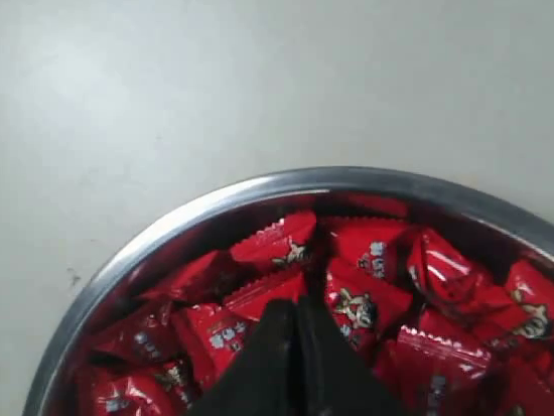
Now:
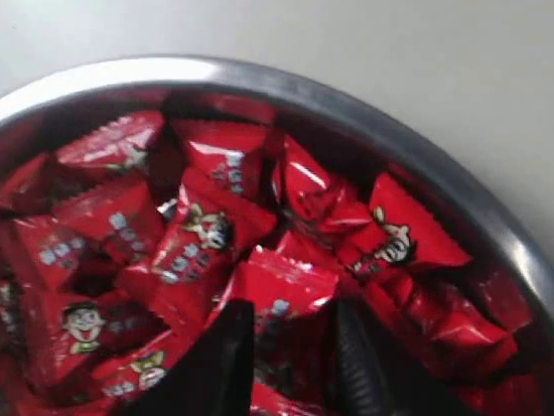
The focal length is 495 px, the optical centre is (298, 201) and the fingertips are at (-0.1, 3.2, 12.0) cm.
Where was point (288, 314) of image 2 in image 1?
[446, 388]
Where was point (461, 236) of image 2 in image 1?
out of view
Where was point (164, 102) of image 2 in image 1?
[318, 204]
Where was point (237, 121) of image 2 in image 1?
[376, 216]
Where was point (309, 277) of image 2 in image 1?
[460, 354]
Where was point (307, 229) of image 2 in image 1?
[451, 310]
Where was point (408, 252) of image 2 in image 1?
[546, 329]
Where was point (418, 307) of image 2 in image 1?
out of view
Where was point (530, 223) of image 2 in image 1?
out of view
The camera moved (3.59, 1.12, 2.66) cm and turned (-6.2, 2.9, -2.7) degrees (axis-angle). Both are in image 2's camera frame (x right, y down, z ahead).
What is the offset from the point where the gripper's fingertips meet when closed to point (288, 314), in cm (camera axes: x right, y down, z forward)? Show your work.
In image 1: (446, 388)
Lens distortion: small
Without the rotation = (446, 388) rotated by (6.2, -2.9, 2.7) degrees = (407, 333)
Shift in x = 407 - 288 = 119 px
Pixels from centre = 407 - 298 = 109 px
Depth = (focal length × move right - pixels from centre × move ahead) / shift = (495 × 3.59 - 109 × 2.66) / 119 = (1777.05 - 289.94) / 119 = 1487.11 / 119 = 12.5 cm
Right of the camera = (x - centre x) × depth / focal length = (288 - 298) × 12.5 / 495 = -0.3 cm
Down from the camera = (y - centre y) × depth / focal length = (314 - 201) × 12.5 / 495 = 2.9 cm
Offset = (right, down, depth) - fingertips = (-0.3, 2.9, 12.5) - (-0.1, 3.2, 12.0) = (-0.2, -0.3, 0.5) cm
If I closed now, would that point be between the fingertips? maybe
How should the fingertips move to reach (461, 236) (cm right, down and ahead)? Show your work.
In image 1: out of view, so can't triangulate
Depth by eye ≈ 11.9 cm
Right of the camera = (x - centre x) × depth / focal length = (461 - 298) × 11.9 / 495 = 3.9 cm
Down from the camera = (y - centre y) × depth / focal length = (236 - 201) × 11.9 / 495 = 0.8 cm
Offset = (right, down, depth) - fingertips = (3.9, 0.8, 11.9) - (-0.1, 3.2, 12.0) = (4.0, -2.4, -0.1) cm
If I closed now, would that point be between the fingertips? no
